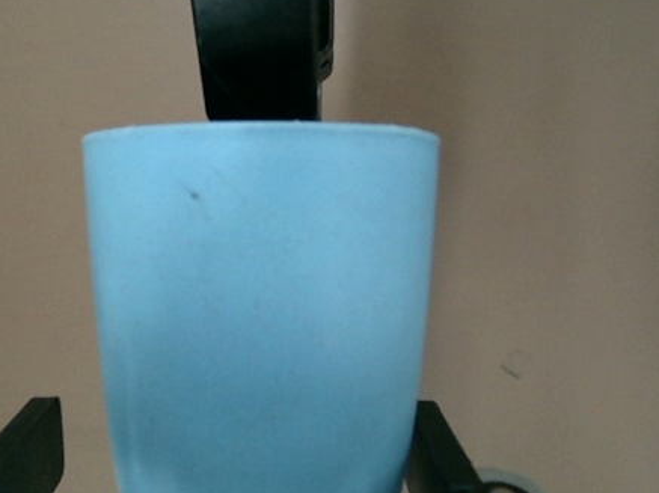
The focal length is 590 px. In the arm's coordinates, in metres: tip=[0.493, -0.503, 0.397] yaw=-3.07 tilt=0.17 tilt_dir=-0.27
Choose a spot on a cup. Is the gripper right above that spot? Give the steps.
Cup: pixel (260, 249)
Going straight down, the gripper lands at: (233, 435)
Gap right in the picture ≈ 0.019 m
Gap up in the picture ≈ 0.057 m
Picture right, in the arm's axes = (cos(yaw), sin(yaw)) = (cos(-3.07), sin(-3.07)) = (-0.997, -0.072)
Picture up, in the arm's axes = (-sin(yaw), cos(yaw)) = (0.072, -0.997)
Move = gap right · picture right + gap up · picture up = 0.019 · (-0.997, -0.072) + 0.057 · (0.072, -0.997) = (-0.015, -0.058) m
New position = tip + move = (0.493, -0.503) + (-0.015, -0.058) = (0.478, -0.561) m
Length of the move = √((-0.015)² + (-0.058)²) = 0.060 m
Lined up (within 0.02 m)? 0.060 ≥ 0.02, so no
